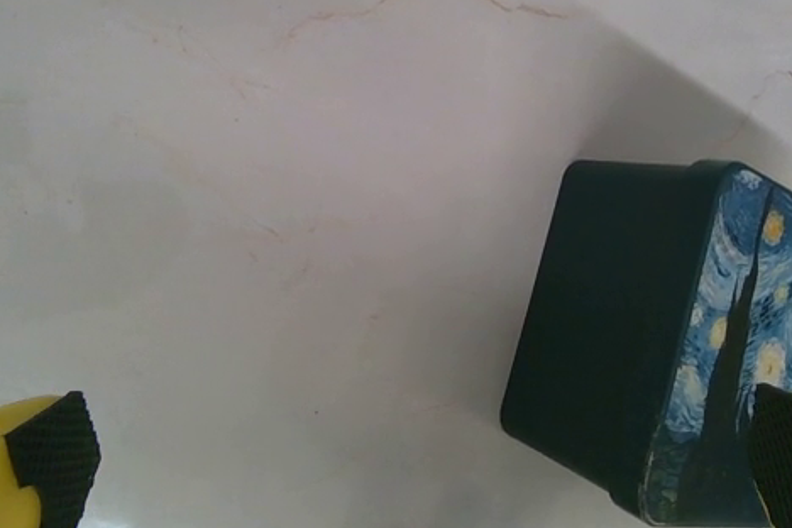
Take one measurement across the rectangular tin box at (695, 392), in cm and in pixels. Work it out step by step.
Physical size ≈ 12.7 cm
Opposite edges: (659, 525), (756, 173)
Size in the image = √((756 - 659)² + (525 - 173)²) = 365 px
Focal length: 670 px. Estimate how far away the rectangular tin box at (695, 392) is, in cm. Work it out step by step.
Distance = focal length × physical size / size in the image = 670 × 12.7 / 365 = 23.3 cm
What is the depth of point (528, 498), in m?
0.293
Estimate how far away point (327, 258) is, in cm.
23.2
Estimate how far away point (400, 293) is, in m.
0.249
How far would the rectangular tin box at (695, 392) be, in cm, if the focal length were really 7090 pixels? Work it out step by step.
Distance = focal length × physical size / size in the image = 7090 × 12.7 / 365 = 246.7 cm
